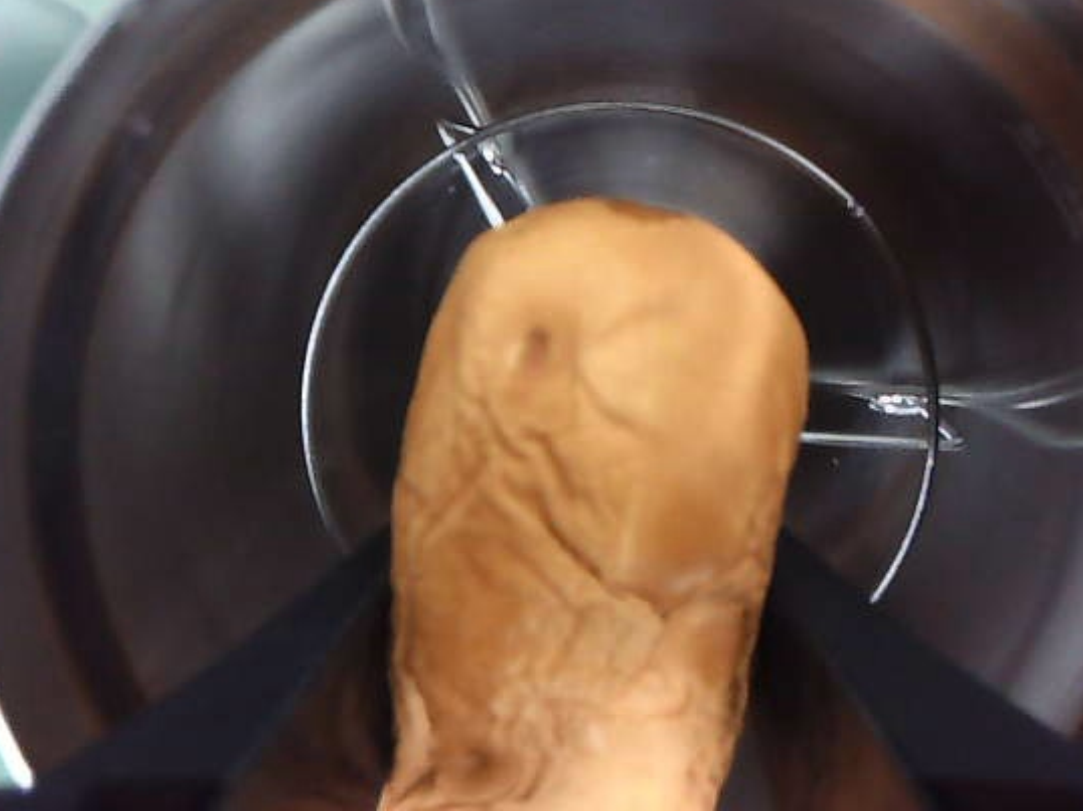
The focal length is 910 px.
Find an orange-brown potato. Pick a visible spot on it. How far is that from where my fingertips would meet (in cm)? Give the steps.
Where the fingertips would meet: pixel (574, 543), depth ≈ 12.3 cm
Orange-brown potato: pixel (592, 508), depth ≈ 8.9 cm
Forward = object depth - fingertip depth = 8.9 - 12.3 = -3.4 cm
Right of the fingertips ≈ 0.1 cm
Down from the fingertips ≈ -1.2 cm
Distance = sqrt(forward^2 + right^2 + down^2) = sqrt((-3.4)^2 + 0.1^2 + (-1.2)^2) = 3.6 cm
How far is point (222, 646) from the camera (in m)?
0.124
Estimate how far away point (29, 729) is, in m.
0.103
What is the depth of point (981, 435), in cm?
13.1
